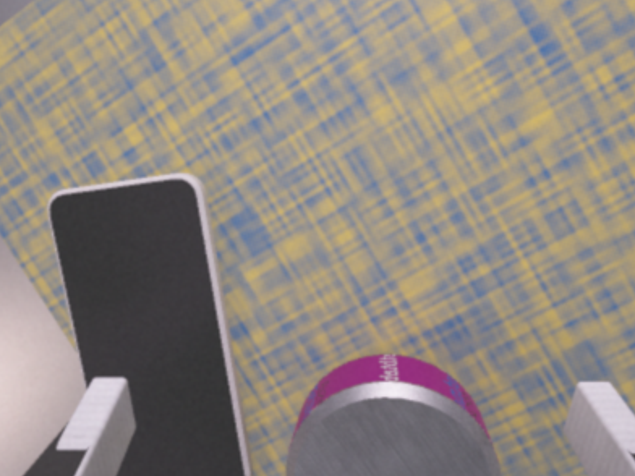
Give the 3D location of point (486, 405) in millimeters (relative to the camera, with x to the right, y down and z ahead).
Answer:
(75, 74, 224)

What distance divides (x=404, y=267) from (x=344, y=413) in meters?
0.07

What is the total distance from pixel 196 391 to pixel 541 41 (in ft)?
0.68

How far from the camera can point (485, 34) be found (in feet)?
0.65

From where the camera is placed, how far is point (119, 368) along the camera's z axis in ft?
0.77

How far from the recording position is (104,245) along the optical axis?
0.733ft

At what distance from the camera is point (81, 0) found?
0.21m

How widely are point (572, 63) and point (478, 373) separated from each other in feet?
0.44

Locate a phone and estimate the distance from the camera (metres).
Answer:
[156,329], 0.228 metres

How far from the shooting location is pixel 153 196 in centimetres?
21.7

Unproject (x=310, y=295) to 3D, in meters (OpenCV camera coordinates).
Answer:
(-0.003, 0.026, 0.225)

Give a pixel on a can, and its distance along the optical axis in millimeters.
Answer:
(392, 454), 196 millimeters

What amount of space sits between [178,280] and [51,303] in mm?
70

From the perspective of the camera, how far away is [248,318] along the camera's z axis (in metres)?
0.23

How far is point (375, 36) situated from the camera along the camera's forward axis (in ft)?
0.66

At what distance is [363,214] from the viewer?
0.707ft
